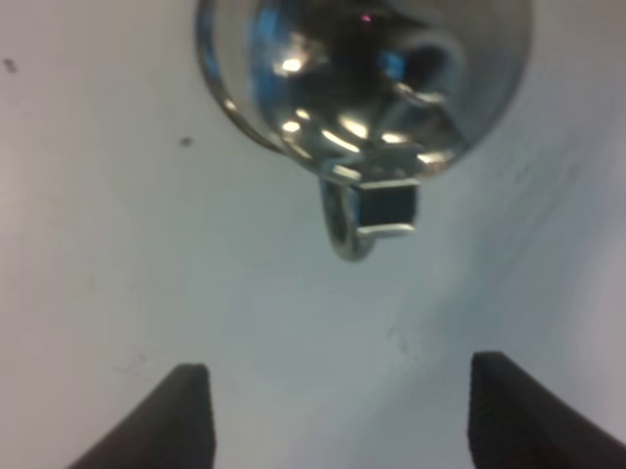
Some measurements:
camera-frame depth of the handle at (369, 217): 16.6 centimeters
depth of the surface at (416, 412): 30.9 centimeters
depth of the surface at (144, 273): 25.2 centimeters
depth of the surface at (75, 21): 21.3 centimeters
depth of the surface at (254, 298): 26.7 centimeters
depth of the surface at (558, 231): 28.6 centimeters
